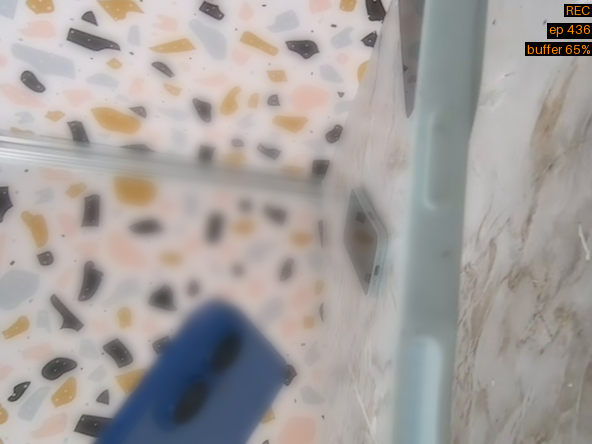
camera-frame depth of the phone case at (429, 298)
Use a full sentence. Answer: The phone case at (429, 298) is at a depth of 8.7 cm.
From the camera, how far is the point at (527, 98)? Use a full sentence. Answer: The camera is separated from the point at (527, 98) by 29.7 cm.
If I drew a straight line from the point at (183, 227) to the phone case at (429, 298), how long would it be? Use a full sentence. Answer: As the crow flies, the point at (183, 227) to the phone case at (429, 298) is 89.2 cm.
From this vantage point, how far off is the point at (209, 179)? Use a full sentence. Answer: The picture puts the point at (209, 179) at a depth of 98.2 cm.
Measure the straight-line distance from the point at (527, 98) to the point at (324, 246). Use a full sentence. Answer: The direct distance between the point at (527, 98) and the point at (324, 246) works out to 61.5 cm.
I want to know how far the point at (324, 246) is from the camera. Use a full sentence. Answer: From the viewpoint of this photo, the point at (324, 246) is 89.7 cm away.
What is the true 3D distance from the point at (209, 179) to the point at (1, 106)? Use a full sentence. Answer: The point at (209, 179) and the point at (1, 106) are 29.4 cm apart.
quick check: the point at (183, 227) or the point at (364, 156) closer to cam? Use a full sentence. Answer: Of the point at (183, 227) and the point at (364, 156), the one in front from the camera's view is the point at (364, 156).
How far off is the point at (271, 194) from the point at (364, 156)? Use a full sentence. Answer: The vector from the point at (364, 156) to the point at (271, 194) has a length of 35.1 cm.
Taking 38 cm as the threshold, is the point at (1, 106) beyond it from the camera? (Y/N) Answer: Y.
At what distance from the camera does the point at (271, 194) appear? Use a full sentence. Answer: From where the picture was taken, the point at (271, 194) is about 100.2 cm away.
